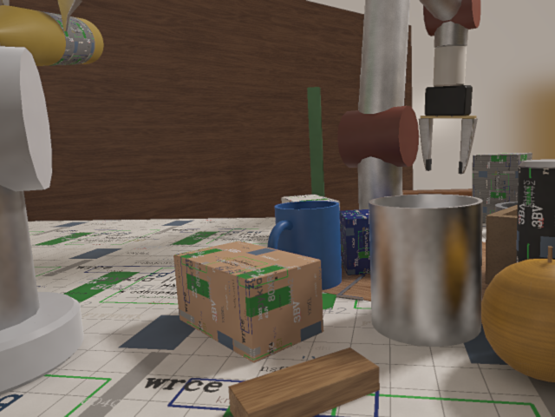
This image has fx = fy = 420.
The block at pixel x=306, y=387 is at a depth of 248 mm.
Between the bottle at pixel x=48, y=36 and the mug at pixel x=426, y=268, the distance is 701 mm.
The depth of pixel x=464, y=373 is 275 mm.
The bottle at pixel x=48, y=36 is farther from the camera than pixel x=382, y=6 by 118 mm.
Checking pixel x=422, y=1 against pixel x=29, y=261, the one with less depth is pixel x=29, y=261.
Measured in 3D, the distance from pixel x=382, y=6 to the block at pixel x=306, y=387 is 539 mm.
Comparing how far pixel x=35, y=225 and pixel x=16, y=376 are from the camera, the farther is pixel x=35, y=225.
